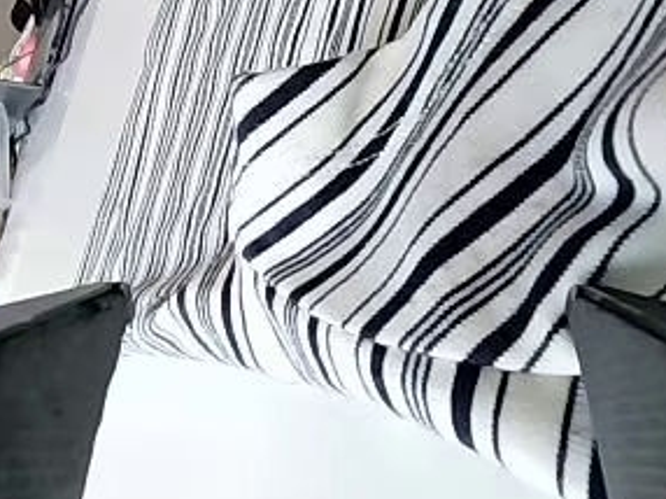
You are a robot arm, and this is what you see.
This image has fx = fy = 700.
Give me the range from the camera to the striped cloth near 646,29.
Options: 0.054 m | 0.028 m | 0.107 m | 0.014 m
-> 0.107 m
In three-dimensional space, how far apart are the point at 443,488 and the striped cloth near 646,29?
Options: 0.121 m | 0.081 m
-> 0.081 m
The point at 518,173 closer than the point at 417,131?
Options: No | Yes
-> Yes
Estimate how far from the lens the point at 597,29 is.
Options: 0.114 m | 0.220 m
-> 0.114 m
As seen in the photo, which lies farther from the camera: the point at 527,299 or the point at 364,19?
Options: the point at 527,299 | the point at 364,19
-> the point at 364,19
